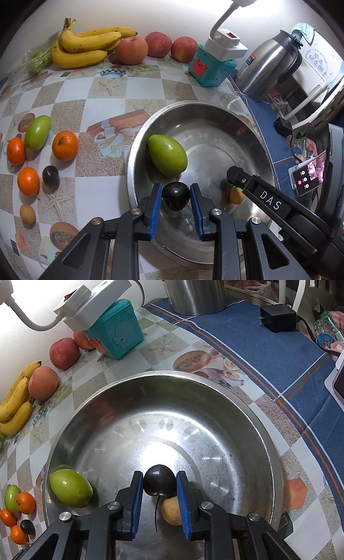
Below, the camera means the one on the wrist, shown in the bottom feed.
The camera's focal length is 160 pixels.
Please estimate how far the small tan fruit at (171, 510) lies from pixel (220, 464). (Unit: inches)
2.3 in
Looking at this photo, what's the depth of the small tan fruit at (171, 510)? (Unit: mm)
105 mm
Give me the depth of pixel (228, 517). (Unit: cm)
6.5 cm
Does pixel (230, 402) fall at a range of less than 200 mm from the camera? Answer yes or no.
yes
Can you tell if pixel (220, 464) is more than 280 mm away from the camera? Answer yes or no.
no
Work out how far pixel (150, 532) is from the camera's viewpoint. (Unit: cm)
11.9 cm
